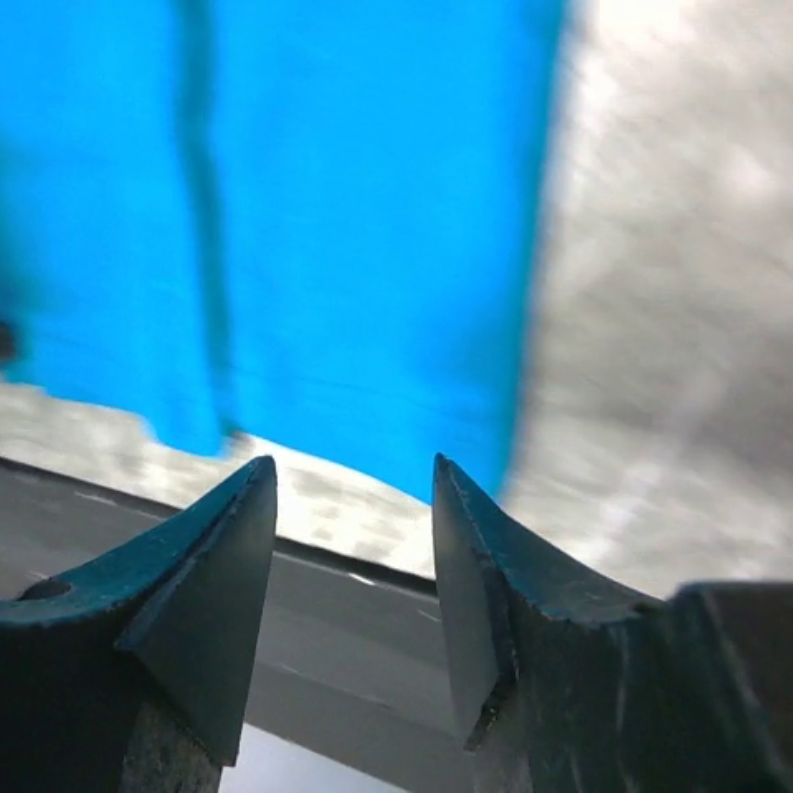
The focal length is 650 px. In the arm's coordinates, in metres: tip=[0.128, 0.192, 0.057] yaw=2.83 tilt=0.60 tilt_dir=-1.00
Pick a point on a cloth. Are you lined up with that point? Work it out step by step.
Cloth: pixel (250, 215)
Going straight down, the gripper lands at: (434, 388)
Error right in the picture ~ -0.059 m
Error up in the picture ~ 0.042 m
Picture right, in the arm's axes = (cos(yaw), sin(yaw)) = (cos(2.83), sin(2.83)) = (-0.952, 0.307)
Picture up, in the arm's axes = (-sin(yaw), cos(yaw)) = (-0.307, -0.952)
Move = error right * picture right + error up * picture up = -0.059 * (-0.952, 0.307) + 0.042 * (-0.307, -0.952) = (0.043, -0.058) m
New position = tip + move = (0.128, 0.192) + (0.043, -0.058) = (0.171, 0.134) m
Length of the move = sqrt(0.043**2 + (-0.058)**2) = 0.072 m
Lined up (within 0.02 m)? 0.072 >= 0.02, so no
